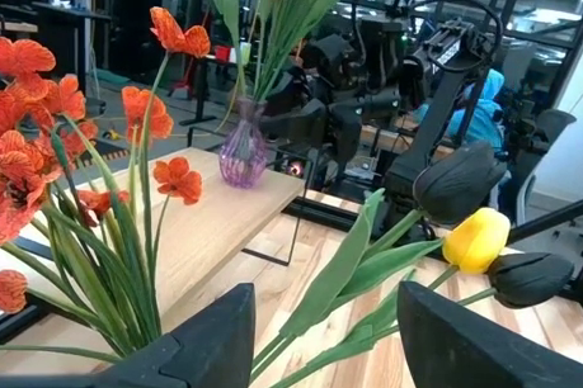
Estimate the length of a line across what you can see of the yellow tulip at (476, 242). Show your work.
Physical span ≈ 4.8 cm
Endpoints: (452, 267), (503, 216)
Apparent span = √((503 - 452)² + (267 - 216)²) = 72 px
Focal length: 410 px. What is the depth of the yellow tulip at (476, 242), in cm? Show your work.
Depth = focal length × physical span / apparent span = 410 × 4.8 / 72 = 27.3 cm
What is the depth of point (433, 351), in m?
0.084
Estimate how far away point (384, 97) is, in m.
0.514
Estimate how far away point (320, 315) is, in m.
0.238
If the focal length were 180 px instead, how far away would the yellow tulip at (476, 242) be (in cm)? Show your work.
Depth = focal length × physical span / apparent span = 180 × 4.8 / 72 = 12.0 cm
